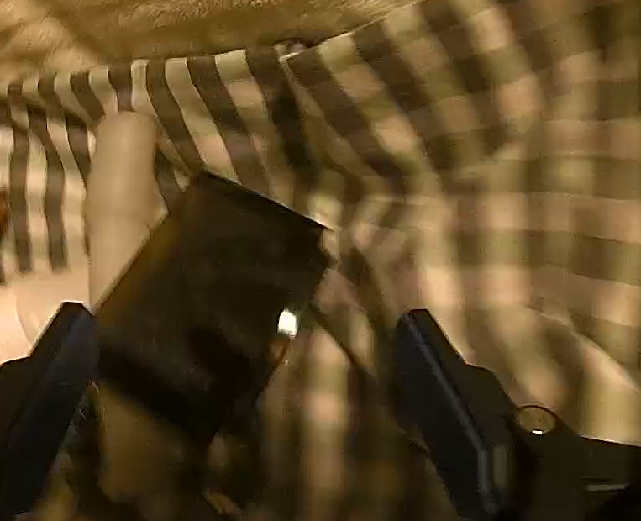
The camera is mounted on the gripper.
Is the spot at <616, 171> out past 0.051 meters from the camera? Yes.
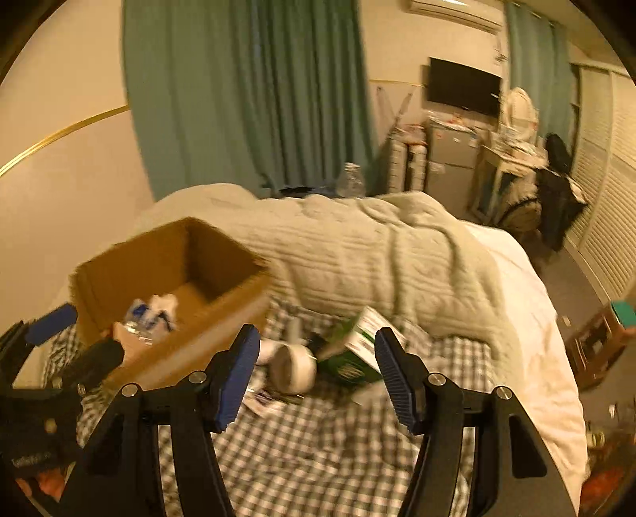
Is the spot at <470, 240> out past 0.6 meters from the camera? No.
